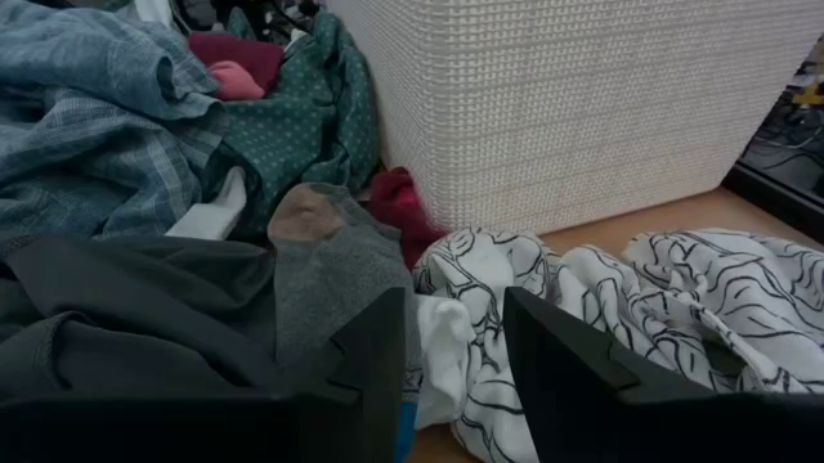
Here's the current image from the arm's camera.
In the photo, the red garment seen at (215, 46) is found to the left of the gripper.
Seen from the gripper's frame, the fingertips reach the white-grey patterned cloth seen at (112, 124) by moving 0.18 m to the left, 0.03 m up and 0.14 m forward.
To center the teal garment seen at (301, 134) on the tool axis, the gripper moves 0.09 m to the left and 0.02 m up.
The lateral offset of the grey garment seen at (339, 261) from the gripper fingertips is 0.05 m to the left.
The teal garment seen at (301, 134) sits 0.30 m from the camera.
